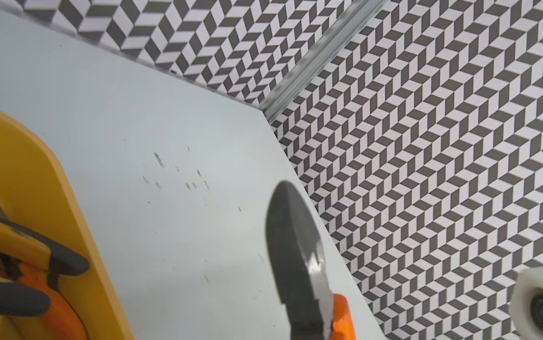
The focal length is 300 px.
- Depth of the yellow storage box at [102, 280] from the viewer? I need it in centimeters.
- Roughly 23.3 centimetres
- What's the distance from my viewpoint to point [12, 23]? I need it in centimeters.
- Roughly 43.1 centimetres
- Compute the depth of point [126, 206] in camera coordinates. I need it in centimeters.
- Roughly 38.4 centimetres
- how far away is point [176, 11] from the camera in this shot
I need it in centimeters.
- Roughly 50.7 centimetres
- How much distance separates the camera from point [384, 39]? I need it in centimeters.
- Roughly 62.8 centimetres
- Give me the range from the camera to point [37, 99]. I need it in centimeters.
- Roughly 41.0 centimetres
- Is point [0, 276] located more distant from the camera compared to point [350, 146]? (Y/N)
- N
